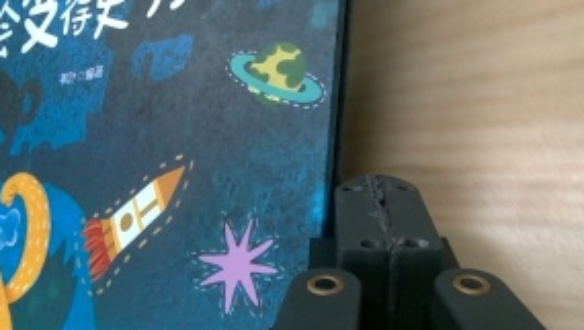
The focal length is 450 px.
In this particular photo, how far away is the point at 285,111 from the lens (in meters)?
0.113

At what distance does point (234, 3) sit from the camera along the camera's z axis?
0.138 meters

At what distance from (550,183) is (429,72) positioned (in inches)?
2.12

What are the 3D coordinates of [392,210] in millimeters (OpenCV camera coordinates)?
(20, 9, 86)

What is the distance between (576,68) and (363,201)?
0.061 m

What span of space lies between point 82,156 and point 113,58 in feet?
0.119

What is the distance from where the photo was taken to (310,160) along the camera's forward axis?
10.4 cm

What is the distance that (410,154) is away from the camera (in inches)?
5.02

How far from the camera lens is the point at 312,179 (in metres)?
0.102

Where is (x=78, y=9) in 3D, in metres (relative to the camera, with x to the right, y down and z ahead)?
(-0.080, -0.059, 0.180)

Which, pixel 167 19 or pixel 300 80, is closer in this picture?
pixel 300 80

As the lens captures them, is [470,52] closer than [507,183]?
No

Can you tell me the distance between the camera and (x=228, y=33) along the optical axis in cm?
13.5

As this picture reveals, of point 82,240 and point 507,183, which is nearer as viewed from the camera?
point 507,183

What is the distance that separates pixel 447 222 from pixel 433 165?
1.8 centimetres

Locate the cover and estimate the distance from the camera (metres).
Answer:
(136, 126), 0.147 metres

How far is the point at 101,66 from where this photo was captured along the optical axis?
16.9cm

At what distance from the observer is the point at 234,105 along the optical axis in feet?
0.407
